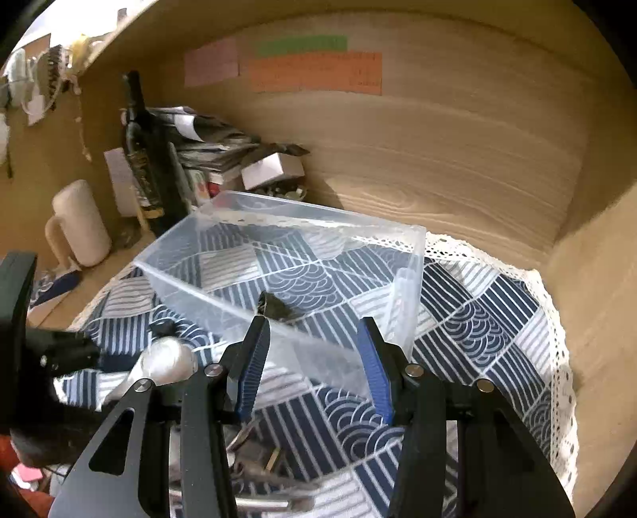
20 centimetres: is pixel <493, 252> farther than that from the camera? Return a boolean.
True
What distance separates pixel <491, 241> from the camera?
30.9 centimetres
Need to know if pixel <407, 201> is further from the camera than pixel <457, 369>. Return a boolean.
True
